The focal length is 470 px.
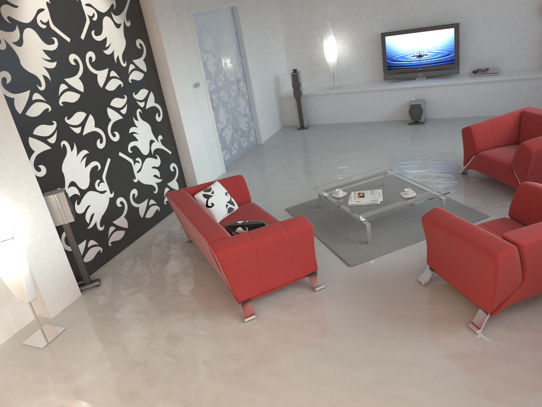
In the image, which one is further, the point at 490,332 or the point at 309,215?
the point at 309,215

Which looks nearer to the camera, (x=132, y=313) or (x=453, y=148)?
(x=132, y=313)

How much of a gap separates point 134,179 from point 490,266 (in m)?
4.25

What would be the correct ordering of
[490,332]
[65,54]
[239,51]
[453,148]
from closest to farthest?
[490,332], [65,54], [453,148], [239,51]

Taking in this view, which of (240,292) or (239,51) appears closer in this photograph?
(240,292)

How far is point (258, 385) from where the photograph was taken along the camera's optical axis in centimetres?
337

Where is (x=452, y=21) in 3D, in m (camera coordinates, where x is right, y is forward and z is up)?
(3.24, 8.39, 3.25)

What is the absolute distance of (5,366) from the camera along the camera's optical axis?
406cm

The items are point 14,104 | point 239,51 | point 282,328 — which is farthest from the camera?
point 239,51

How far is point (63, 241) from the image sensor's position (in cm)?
496

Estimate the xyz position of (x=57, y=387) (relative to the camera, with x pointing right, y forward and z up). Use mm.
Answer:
(-1682, 3706, -1448)

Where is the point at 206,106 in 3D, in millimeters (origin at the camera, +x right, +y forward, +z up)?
(-1001, 7303, 1503)

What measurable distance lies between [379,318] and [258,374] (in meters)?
1.09

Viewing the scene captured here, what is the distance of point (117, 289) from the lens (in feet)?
16.2

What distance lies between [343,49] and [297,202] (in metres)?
4.55

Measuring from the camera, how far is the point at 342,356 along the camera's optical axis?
11.5 feet

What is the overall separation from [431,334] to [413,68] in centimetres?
644

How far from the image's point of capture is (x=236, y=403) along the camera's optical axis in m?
3.25

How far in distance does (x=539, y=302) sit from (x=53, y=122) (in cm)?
476

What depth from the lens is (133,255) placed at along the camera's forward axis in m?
5.58

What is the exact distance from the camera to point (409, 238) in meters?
4.89

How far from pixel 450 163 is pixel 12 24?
5493mm

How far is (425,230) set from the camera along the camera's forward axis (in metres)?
3.99
